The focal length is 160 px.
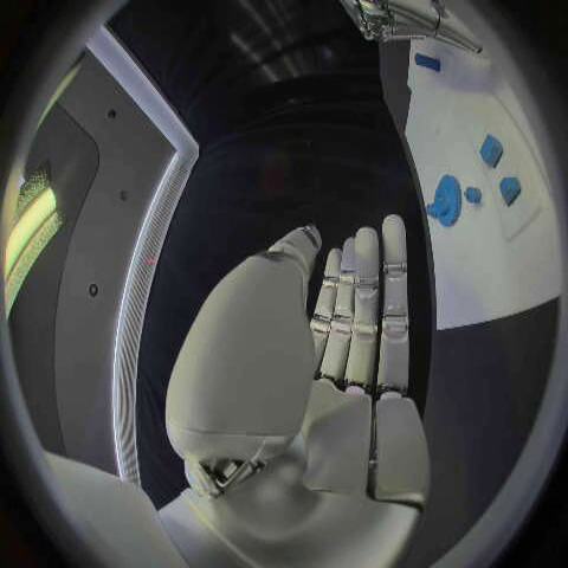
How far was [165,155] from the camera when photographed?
102.4 cm

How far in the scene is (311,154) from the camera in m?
0.750

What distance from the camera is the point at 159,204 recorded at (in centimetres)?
106.5

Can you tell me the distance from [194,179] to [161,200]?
1.067 feet

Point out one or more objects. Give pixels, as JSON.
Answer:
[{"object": "gear", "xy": [445, 199]}]

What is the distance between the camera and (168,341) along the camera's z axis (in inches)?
34.58

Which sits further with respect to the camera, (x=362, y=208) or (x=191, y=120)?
(x=191, y=120)

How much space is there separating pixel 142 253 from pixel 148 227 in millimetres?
177

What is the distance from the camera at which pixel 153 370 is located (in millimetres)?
886

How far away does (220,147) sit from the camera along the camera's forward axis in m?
1.096

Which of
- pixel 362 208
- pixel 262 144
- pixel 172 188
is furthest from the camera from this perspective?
pixel 172 188

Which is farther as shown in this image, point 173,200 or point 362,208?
point 173,200

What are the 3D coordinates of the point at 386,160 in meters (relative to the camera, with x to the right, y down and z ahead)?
(0.481, -0.472, 0.600)

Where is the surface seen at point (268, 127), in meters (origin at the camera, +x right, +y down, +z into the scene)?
(-0.120, -0.870, 0.927)

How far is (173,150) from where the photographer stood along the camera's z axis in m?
1.074

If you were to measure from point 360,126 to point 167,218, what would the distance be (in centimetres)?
151.8

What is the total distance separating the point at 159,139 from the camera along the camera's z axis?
0.936 m

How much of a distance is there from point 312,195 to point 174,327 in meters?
1.009
